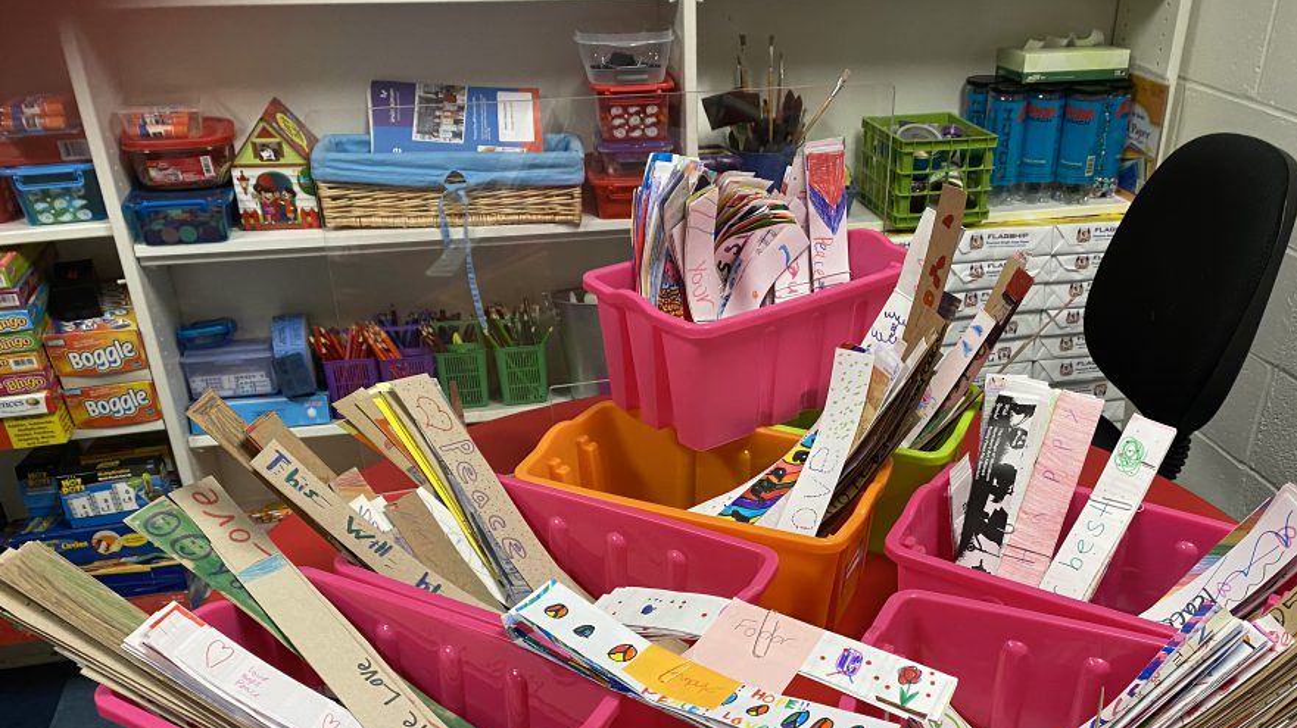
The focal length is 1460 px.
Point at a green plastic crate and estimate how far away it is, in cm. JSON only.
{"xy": [923, 166], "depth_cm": 186.6}
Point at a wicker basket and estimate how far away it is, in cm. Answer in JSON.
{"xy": [427, 206], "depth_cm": 173.5}
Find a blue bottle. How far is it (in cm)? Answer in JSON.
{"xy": [1079, 140], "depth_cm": 198.7}
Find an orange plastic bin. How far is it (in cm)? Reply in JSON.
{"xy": [704, 475], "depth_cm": 124.2}
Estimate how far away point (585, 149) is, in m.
1.781
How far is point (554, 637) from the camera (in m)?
0.923
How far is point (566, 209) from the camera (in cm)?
174.5
